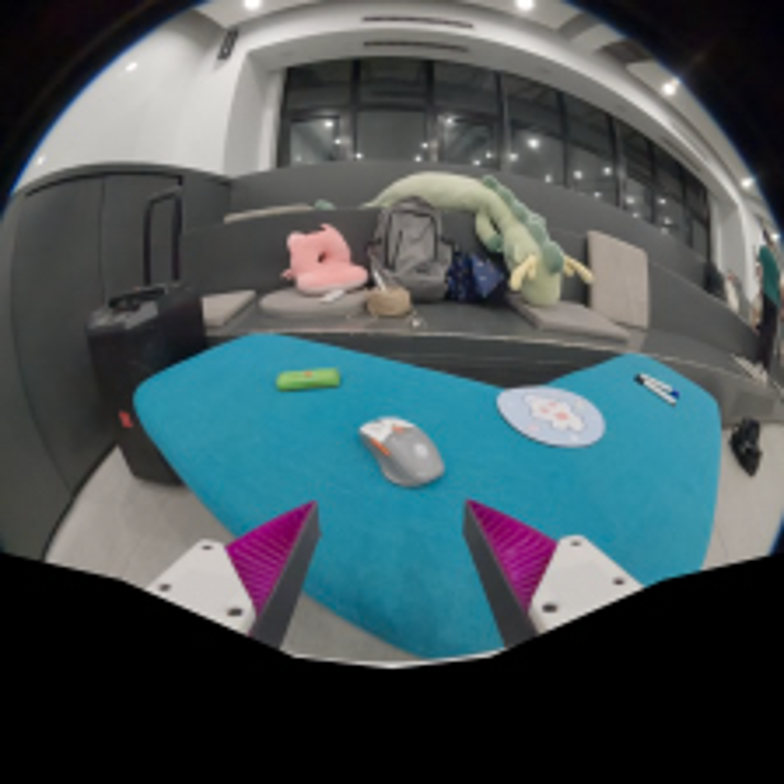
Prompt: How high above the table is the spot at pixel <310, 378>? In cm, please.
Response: About 2.1 centimetres.

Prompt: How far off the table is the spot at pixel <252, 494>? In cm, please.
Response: About 0.0 centimetres.

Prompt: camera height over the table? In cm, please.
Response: About 25.3 centimetres.

